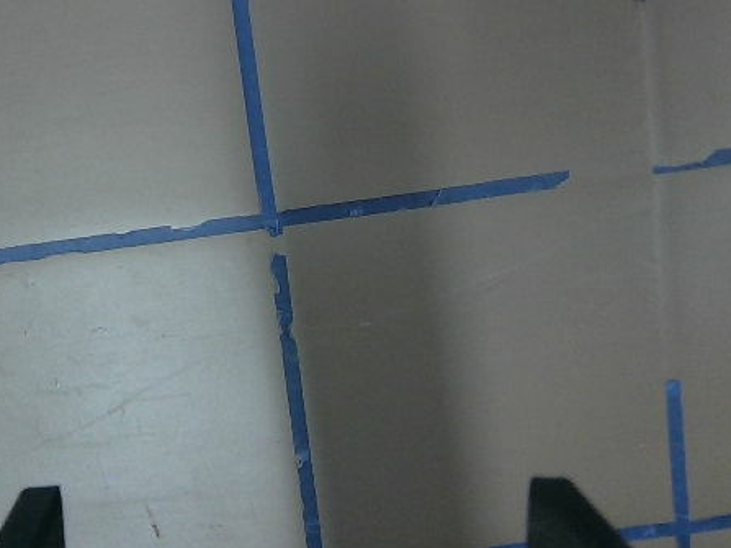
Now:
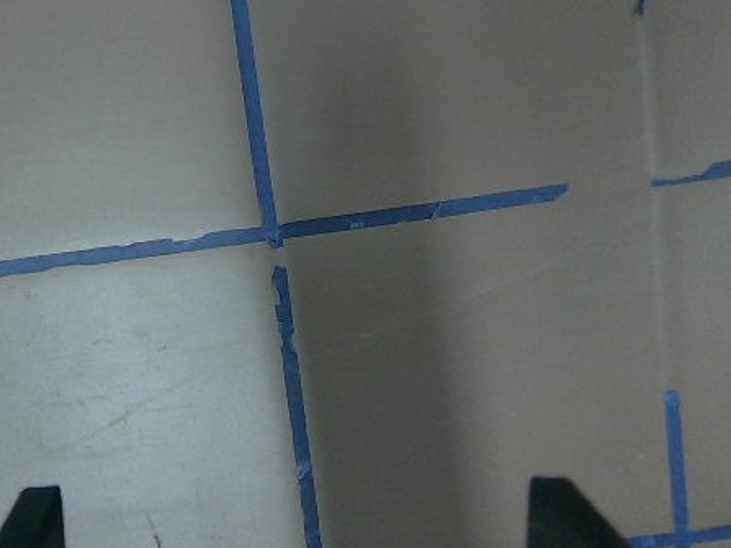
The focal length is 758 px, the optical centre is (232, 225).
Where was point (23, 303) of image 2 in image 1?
[21, 291]
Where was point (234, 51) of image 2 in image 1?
[233, 37]
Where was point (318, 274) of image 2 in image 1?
[317, 261]
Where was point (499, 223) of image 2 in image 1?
[499, 210]
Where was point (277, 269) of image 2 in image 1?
[276, 257]
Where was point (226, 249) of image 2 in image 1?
[225, 237]
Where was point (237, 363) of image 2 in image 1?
[236, 352]
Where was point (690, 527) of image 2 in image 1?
[691, 517]
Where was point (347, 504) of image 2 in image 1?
[346, 493]
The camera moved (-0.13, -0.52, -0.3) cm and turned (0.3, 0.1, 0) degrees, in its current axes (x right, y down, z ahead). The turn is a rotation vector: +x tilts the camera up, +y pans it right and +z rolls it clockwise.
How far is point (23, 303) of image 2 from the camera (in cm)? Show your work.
Same point in image 1: (21, 291)
Lens distortion: small
Without the rotation = (21, 291) rotated by (-0.3, -0.1, 0) degrees = (19, 295)
Disparity in y = 295 − 303 = -8 px, too small to triangulate
Depth by eye ≈ 49.0 cm
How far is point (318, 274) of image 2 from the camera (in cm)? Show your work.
Same point in image 1: (317, 261)
Lens distortion: small
Without the rotation = (317, 261) rotated by (-0.3, -0.1, 0) degrees = (316, 265)
Disparity in y = 265 − 274 = -9 px, too small to triangulate
Depth by eye ≈ 48.5 cm
